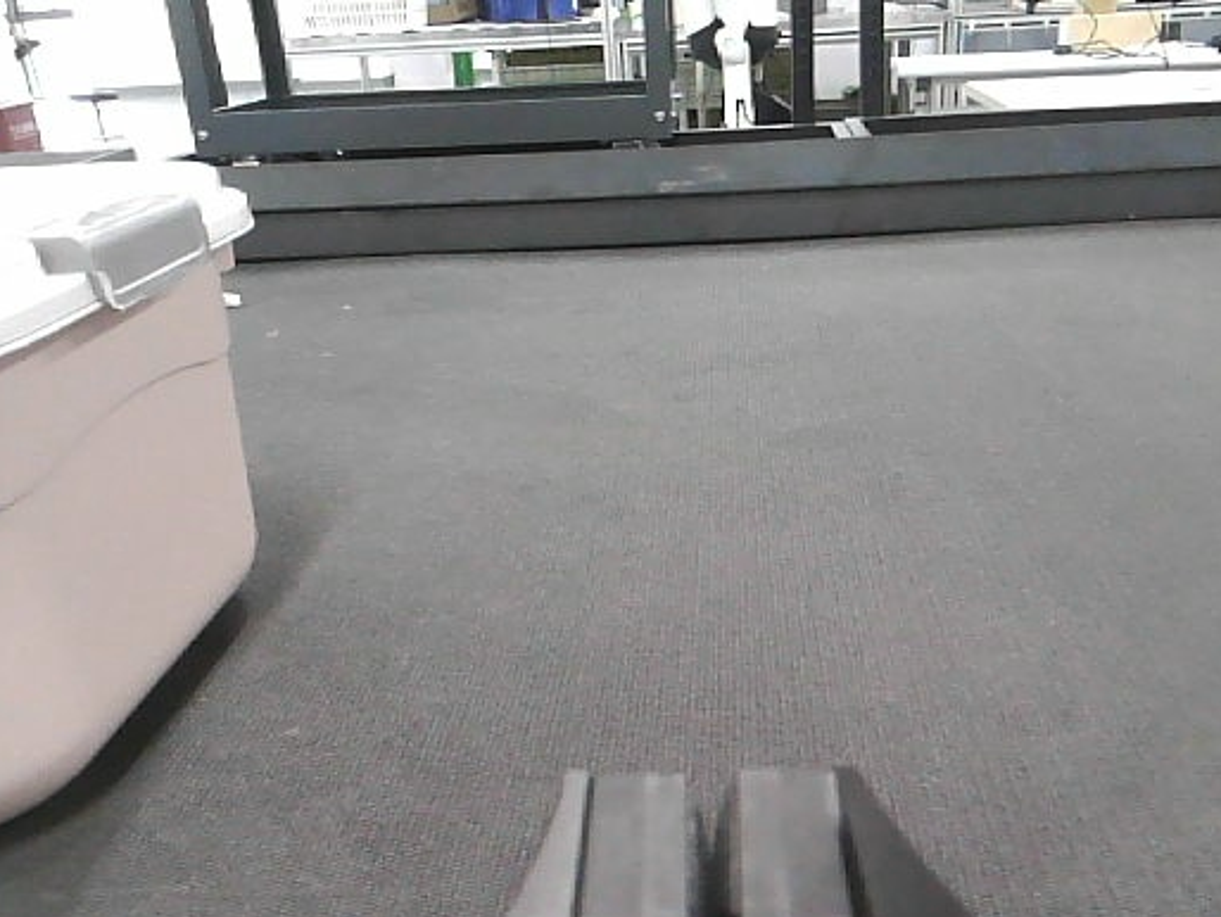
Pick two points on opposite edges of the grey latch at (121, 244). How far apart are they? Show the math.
Actual size ≈ 2.9 cm
Edges: (109, 207), (139, 300)
Size in the image = sqrt((139 - 109)^2 + (300 - 207)^2) = 98 px
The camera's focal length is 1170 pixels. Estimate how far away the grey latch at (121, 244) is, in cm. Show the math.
Depth = focal length * actual size / size in the image = 1170 * 2.9 / 98 = 34.6 cm
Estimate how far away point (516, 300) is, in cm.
84.9
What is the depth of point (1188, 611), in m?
0.407
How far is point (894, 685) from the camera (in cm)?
37.7
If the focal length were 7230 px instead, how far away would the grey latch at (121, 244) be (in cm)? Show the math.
Depth = focal length * actual size / size in the image = 7230 * 2.9 / 98 = 213.9 cm
